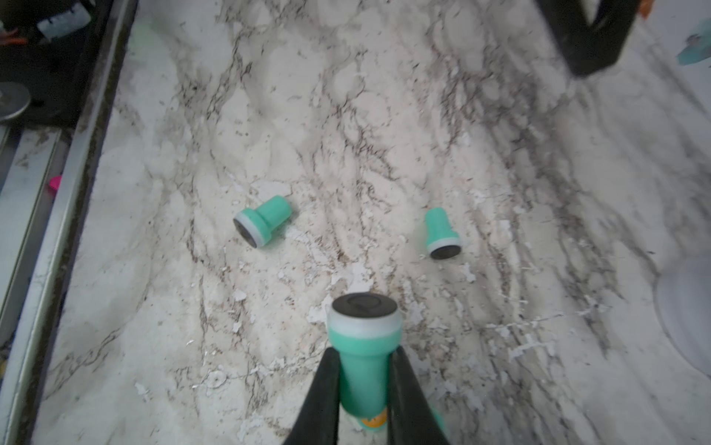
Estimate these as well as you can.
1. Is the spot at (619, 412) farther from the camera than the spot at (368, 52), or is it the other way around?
The spot at (368, 52).
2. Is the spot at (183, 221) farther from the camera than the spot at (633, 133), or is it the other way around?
The spot at (633, 133).
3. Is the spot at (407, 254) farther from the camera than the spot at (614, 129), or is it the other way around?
The spot at (614, 129).
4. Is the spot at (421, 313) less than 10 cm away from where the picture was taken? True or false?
False.
